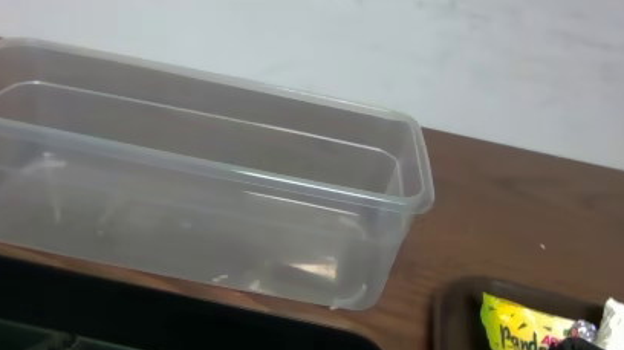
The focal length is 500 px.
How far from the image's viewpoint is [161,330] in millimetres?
268

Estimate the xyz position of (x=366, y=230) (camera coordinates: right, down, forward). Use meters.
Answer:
(0.031, 0.032, 0.287)

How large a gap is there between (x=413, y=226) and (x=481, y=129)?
9.33 inches

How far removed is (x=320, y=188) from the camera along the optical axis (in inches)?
10.63

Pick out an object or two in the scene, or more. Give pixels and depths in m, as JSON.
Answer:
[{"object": "tub", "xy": [162, 188], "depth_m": 0.286}]

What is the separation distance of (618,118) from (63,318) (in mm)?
606

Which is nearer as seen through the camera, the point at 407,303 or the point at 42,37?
the point at 407,303

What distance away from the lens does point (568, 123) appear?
0.591 meters

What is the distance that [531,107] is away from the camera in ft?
1.927

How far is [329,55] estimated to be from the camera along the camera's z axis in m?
0.586

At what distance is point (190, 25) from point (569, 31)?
1.403 feet

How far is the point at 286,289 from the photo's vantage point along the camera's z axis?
32.5 centimetres

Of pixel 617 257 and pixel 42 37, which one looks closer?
pixel 617 257

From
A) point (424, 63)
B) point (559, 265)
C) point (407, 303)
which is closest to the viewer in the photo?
point (407, 303)

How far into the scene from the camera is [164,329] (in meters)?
0.268

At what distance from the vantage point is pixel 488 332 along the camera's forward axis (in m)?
0.311

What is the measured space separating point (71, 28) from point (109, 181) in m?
0.404

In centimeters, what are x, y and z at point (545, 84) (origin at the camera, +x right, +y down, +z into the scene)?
(27.0, -10.4, 57.2)
